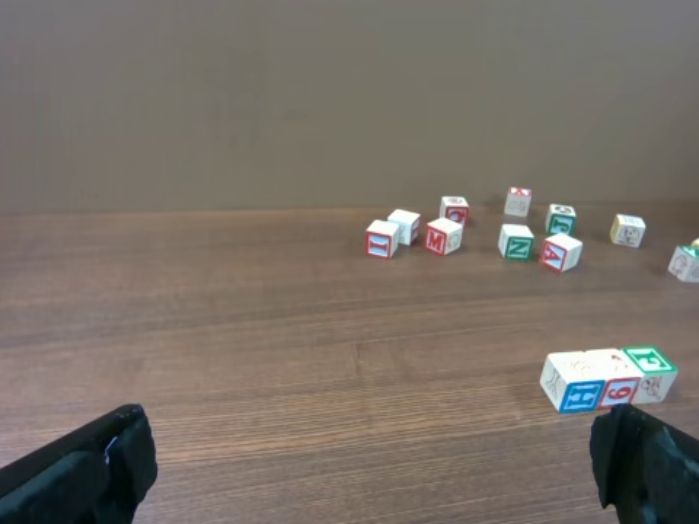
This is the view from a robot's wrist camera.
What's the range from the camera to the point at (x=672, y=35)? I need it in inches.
22.7
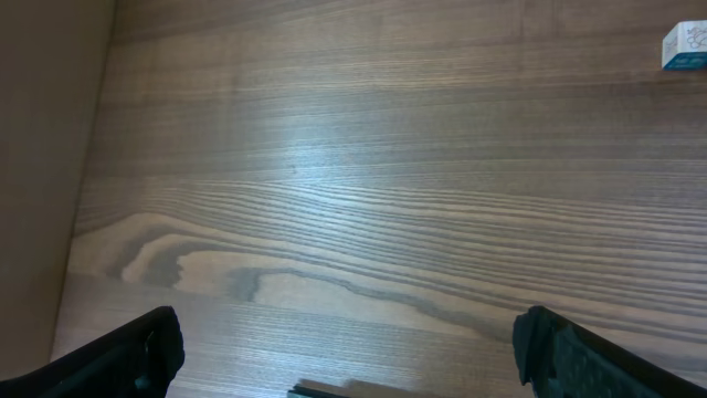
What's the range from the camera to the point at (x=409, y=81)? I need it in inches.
16.8
